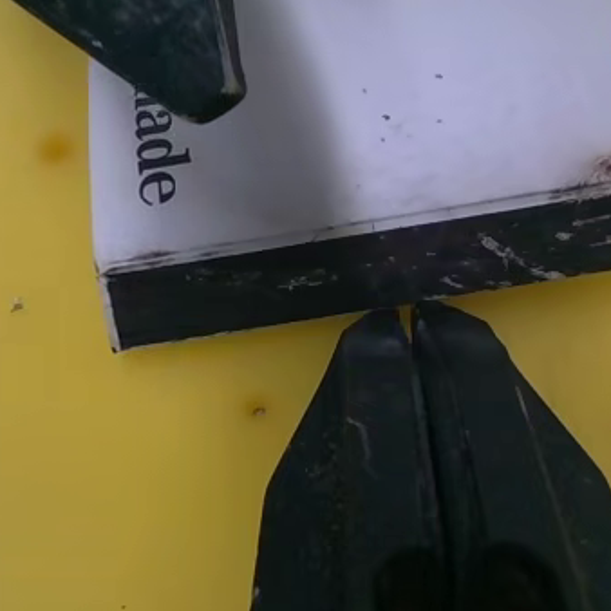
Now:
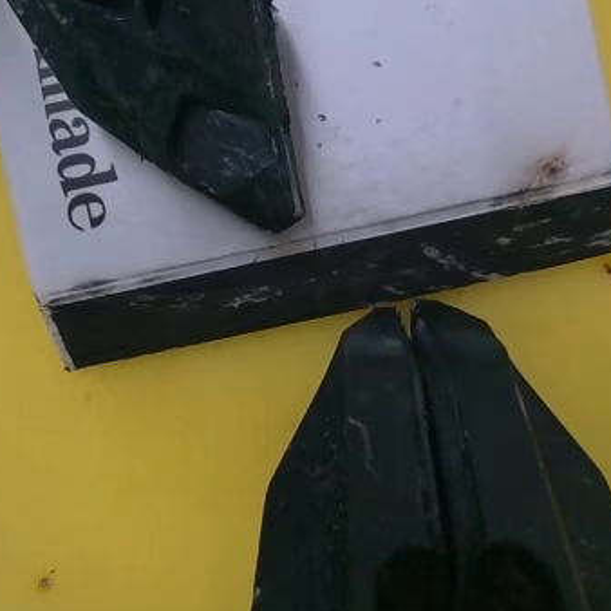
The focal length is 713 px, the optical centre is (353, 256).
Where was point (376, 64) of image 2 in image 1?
moved
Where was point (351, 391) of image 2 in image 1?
on the gripper
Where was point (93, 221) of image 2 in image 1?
moved
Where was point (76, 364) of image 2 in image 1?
moved
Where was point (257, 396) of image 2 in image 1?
out of view
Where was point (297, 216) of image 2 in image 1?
moved
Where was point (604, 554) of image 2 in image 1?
on the gripper
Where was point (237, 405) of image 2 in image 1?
out of view
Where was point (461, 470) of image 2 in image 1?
on the gripper
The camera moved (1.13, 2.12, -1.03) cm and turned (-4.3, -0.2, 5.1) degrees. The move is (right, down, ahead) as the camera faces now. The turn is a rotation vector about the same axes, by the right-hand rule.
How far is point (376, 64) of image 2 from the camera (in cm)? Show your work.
In image 1: it moved, so can't triangulate
Depth by eye ≈ 9.7 cm
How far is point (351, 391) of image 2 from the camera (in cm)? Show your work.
In image 1: it moves with the camera, so can't triangulate
Depth by eye ≈ 7.5 cm
